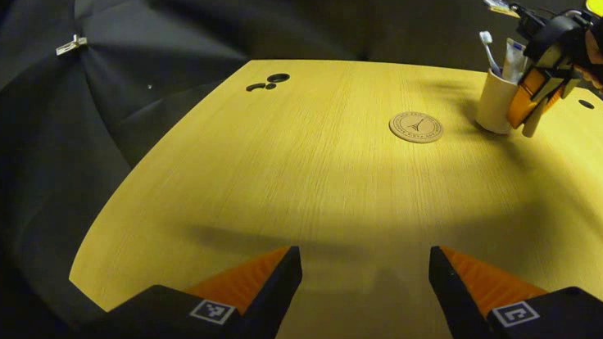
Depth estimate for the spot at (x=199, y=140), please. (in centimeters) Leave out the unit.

41.3

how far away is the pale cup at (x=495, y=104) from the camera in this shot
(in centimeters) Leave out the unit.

30.9

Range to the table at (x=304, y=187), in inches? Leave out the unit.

12.4

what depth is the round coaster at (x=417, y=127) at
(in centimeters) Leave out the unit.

37.5

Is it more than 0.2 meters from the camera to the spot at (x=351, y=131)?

Yes.

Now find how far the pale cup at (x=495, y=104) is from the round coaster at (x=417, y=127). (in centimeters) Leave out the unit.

13.6

